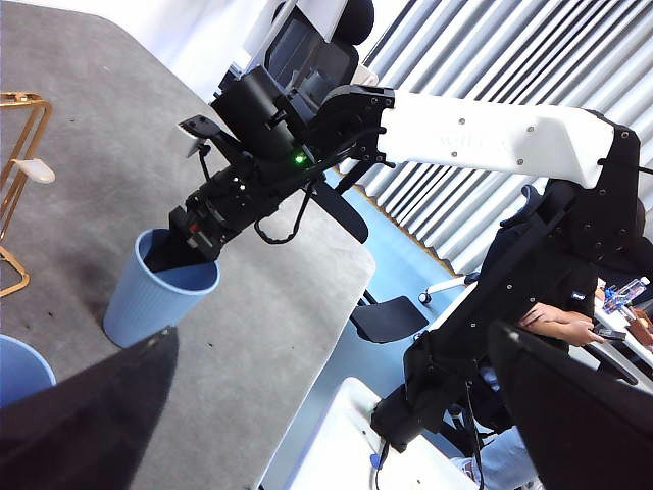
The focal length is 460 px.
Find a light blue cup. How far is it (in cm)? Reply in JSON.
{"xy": [148, 301], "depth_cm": 42.0}
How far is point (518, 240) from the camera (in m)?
0.497
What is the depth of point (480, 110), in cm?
39.1
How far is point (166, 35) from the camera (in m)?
1.179
